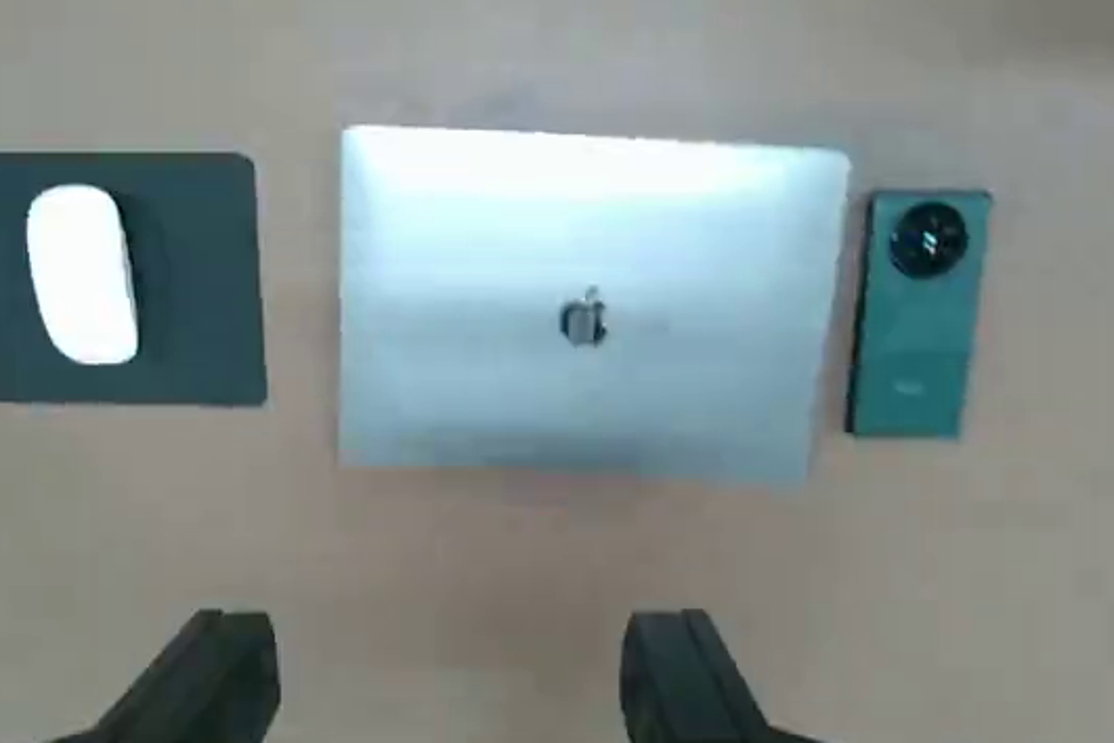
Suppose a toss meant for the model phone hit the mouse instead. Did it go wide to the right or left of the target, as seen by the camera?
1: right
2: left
2
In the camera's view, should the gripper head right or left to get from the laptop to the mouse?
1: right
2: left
2
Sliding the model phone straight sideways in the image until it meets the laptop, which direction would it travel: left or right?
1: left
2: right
1
